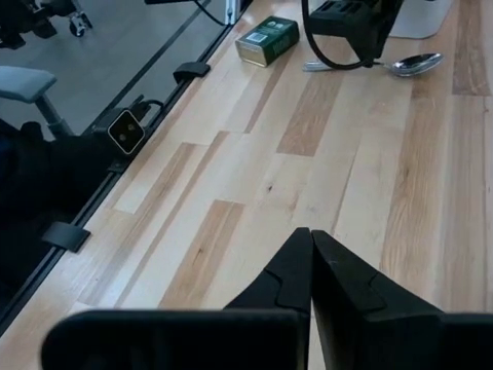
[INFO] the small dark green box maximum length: 94 millimetres
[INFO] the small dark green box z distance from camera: 481 millimetres
